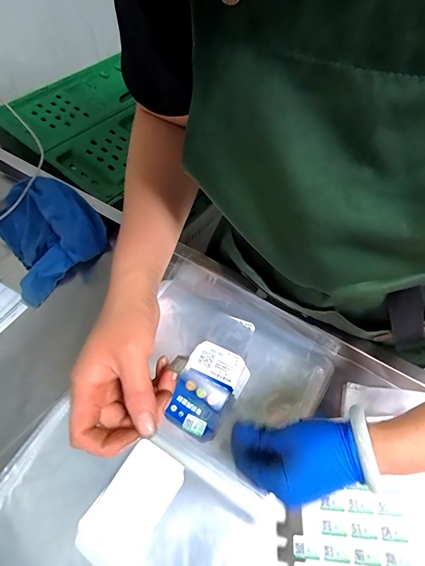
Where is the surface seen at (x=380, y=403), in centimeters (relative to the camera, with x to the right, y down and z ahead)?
(21.6, 15.4, 43.3)

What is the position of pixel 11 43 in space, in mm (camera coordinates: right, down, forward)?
(-479, -573, 782)

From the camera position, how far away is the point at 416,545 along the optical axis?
1.088 ft

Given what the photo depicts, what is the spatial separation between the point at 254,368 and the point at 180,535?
0.630 feet

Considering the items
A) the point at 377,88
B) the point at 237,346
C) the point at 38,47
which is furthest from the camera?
the point at 38,47

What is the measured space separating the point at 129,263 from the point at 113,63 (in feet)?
2.44

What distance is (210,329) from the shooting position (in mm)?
473

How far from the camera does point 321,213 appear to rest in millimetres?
208

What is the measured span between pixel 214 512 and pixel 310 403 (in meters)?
0.17

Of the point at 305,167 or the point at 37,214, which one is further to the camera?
the point at 37,214

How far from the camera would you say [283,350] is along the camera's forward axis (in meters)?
0.46

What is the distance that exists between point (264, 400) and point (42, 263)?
359 mm

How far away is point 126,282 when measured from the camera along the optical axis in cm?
29.5

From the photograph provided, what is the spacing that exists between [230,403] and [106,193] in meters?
0.41

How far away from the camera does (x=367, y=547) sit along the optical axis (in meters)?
0.34

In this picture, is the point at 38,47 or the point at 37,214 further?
the point at 38,47

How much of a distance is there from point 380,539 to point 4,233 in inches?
23.73

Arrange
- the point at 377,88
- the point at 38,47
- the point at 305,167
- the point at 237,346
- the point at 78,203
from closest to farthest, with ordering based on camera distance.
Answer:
the point at 377,88 → the point at 305,167 → the point at 237,346 → the point at 78,203 → the point at 38,47

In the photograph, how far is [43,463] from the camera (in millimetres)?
381

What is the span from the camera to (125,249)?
1.035 ft

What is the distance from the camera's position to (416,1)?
0.12m

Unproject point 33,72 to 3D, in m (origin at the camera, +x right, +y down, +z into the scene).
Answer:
(-0.470, -0.557, 0.866)
